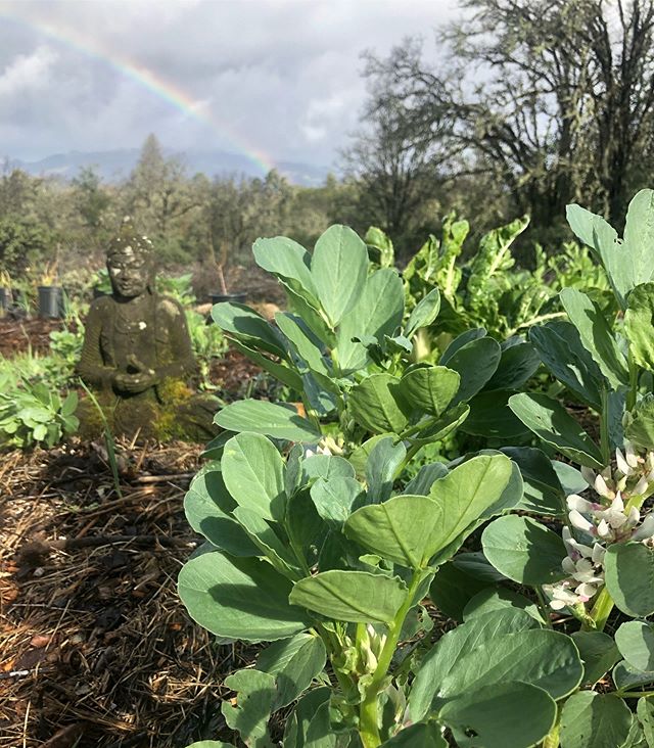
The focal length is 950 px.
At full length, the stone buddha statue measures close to 1.6 ft.
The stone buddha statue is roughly 0.8 ft across.
